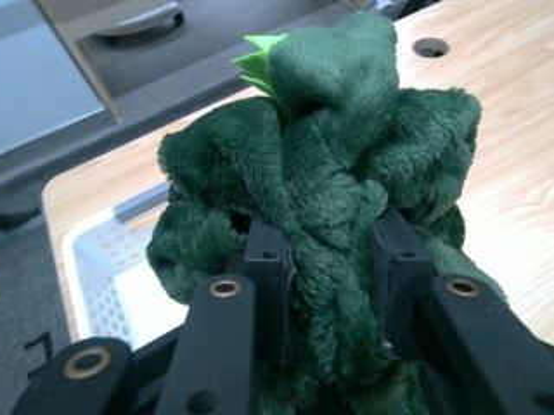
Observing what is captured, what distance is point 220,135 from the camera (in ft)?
0.319

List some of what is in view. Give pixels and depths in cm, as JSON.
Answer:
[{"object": "plush toy", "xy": [324, 182], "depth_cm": 8.6}]

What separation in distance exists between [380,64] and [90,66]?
1452mm

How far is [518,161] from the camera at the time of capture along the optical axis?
39.2 centimetres

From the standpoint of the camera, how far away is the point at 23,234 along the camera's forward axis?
1.210 meters

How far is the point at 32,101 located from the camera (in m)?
1.270

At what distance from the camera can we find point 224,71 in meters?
1.498

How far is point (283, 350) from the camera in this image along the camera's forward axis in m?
0.080

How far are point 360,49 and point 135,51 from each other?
183.3 cm

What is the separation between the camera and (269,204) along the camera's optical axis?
3.46 inches

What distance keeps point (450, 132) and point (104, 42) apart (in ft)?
6.607

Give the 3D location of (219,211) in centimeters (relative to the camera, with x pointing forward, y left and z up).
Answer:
(10.2, 1.6, -0.1)

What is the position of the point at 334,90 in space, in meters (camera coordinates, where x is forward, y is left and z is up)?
(0.086, -0.013, 0.027)

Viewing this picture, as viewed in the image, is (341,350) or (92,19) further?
(92,19)

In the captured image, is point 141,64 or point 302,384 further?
point 141,64

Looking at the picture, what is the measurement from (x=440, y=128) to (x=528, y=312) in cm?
29.4

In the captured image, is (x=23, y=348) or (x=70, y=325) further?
(x=23, y=348)

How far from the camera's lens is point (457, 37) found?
528mm
